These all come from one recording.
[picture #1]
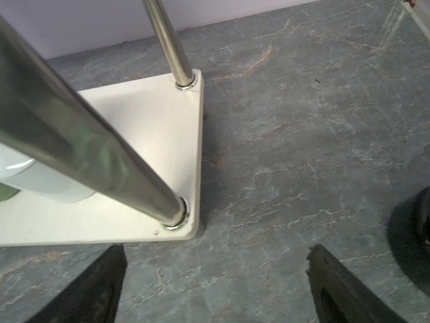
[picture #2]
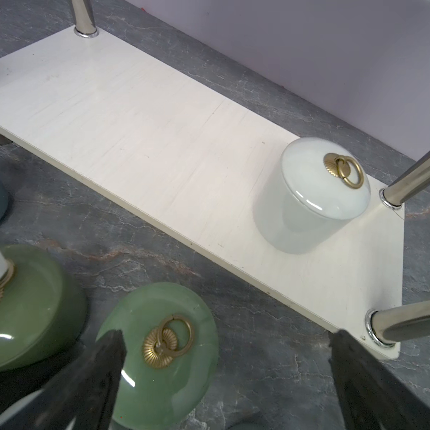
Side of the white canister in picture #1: left.
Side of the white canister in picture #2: right.
